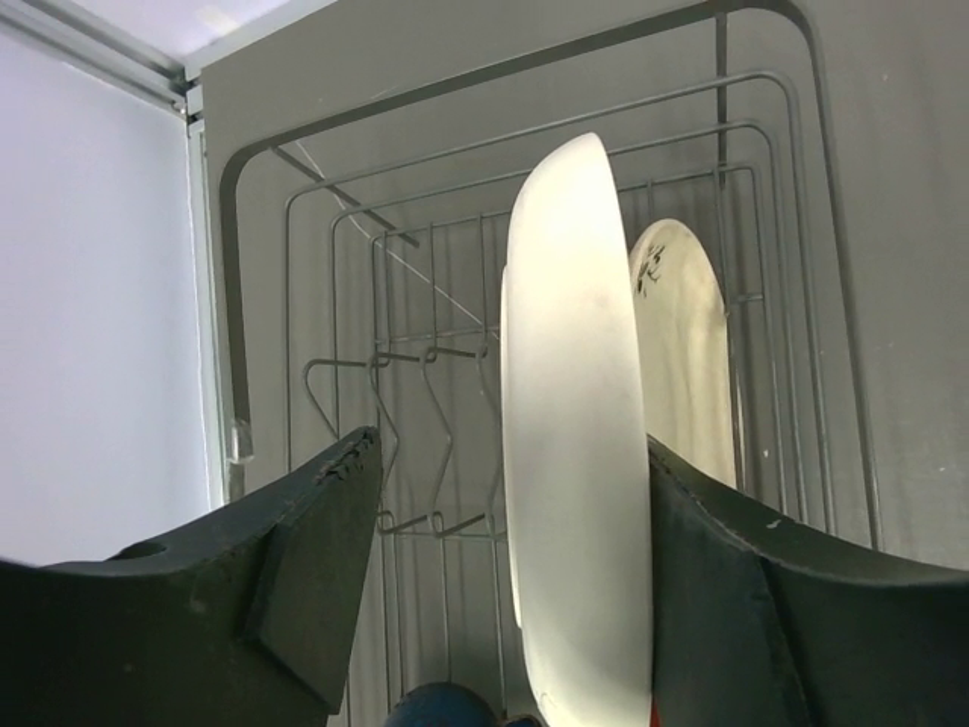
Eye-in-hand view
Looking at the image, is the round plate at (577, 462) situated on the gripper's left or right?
right
